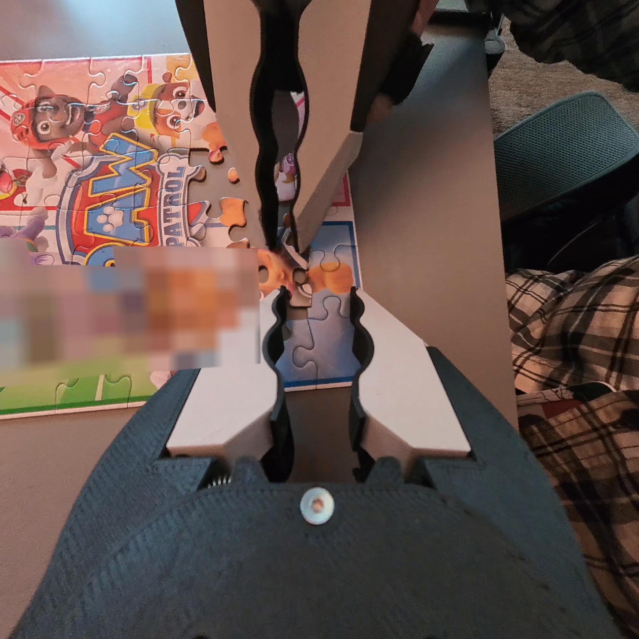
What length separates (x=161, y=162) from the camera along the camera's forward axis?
0.170 metres

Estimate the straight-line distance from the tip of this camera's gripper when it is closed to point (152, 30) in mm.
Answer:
227

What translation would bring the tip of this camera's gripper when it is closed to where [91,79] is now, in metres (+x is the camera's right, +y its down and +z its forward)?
(-0.154, -0.146, 0.029)

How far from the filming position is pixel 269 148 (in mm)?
127

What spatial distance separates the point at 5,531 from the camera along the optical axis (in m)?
0.129

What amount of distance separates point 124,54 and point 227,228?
0.502 feet

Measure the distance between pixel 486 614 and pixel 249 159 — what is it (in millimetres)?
157

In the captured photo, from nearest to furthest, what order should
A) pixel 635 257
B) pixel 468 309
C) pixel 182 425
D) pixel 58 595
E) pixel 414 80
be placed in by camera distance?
pixel 58 595
pixel 182 425
pixel 414 80
pixel 468 309
pixel 635 257

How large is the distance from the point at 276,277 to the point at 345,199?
0.067m

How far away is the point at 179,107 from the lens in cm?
17.8

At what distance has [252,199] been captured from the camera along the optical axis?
13.6cm

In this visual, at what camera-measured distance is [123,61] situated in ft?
0.605

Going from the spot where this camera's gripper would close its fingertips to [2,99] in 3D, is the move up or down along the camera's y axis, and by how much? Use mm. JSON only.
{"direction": "up", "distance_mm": 129}

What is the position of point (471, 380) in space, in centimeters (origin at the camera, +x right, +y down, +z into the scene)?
(8.4, 3.4, 14.8)

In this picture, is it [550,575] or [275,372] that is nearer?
[550,575]

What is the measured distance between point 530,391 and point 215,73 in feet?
0.964

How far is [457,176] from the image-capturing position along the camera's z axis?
174 mm

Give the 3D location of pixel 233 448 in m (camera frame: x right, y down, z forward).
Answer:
(-0.020, 0.030, 0.063)

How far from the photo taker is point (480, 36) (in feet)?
0.642

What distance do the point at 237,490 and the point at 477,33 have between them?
12.25 inches

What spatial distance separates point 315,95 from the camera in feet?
0.341

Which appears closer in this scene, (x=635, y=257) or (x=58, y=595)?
(x=58, y=595)

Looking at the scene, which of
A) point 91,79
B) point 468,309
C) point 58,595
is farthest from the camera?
point 91,79

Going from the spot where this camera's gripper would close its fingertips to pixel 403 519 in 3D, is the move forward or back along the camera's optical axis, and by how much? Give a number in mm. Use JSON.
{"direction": "back", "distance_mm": 104}

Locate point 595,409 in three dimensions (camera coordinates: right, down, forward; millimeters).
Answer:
(172, 56, 167)

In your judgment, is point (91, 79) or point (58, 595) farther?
point (91, 79)
